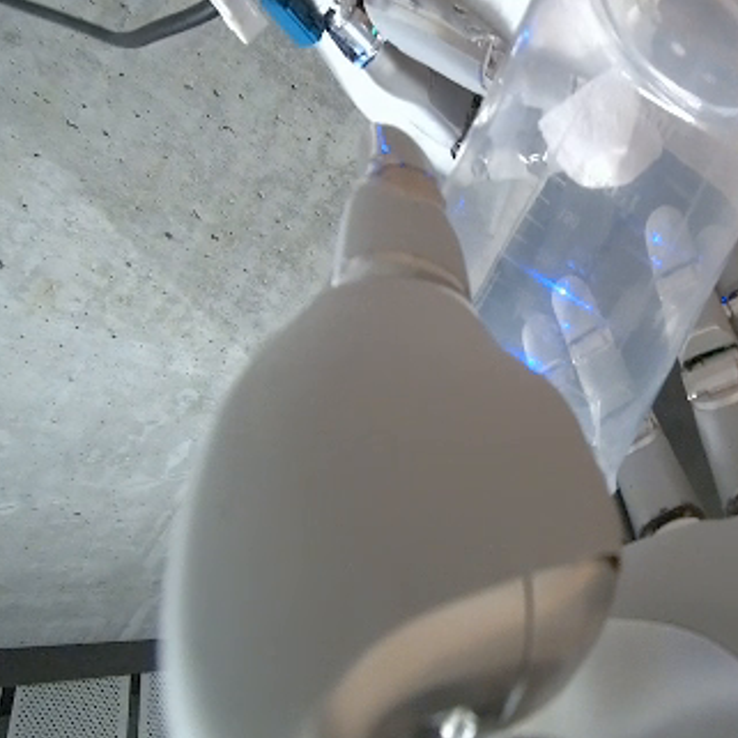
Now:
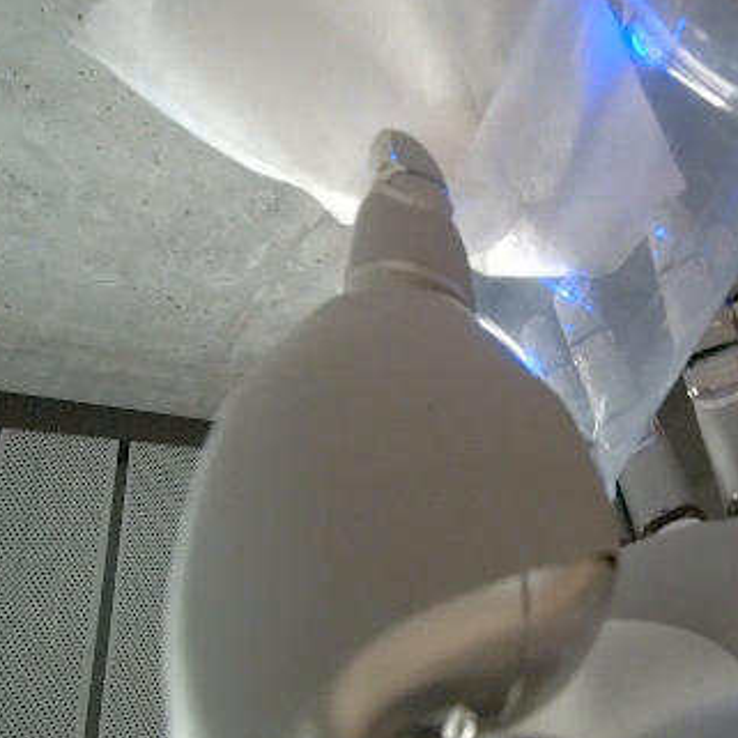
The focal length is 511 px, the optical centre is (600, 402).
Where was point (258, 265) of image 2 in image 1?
[180, 463]
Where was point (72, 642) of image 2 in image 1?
out of view
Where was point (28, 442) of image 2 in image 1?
out of view
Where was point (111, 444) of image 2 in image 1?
out of view
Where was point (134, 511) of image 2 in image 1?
out of view
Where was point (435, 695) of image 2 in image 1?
on the gripper
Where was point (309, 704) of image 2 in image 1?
on the gripper
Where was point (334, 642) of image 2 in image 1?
on the gripper
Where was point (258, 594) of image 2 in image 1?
on the gripper
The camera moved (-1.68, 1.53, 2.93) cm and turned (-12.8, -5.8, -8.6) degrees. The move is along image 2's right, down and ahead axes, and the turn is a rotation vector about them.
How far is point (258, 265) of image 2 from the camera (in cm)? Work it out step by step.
In image 1: (180, 463)
Lens distortion: small, but non-square pixels can throw off triangulation
Depth: about 102.6 cm
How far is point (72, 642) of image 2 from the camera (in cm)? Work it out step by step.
In image 1: out of view, so can't triangulate
Depth: about 97.8 cm
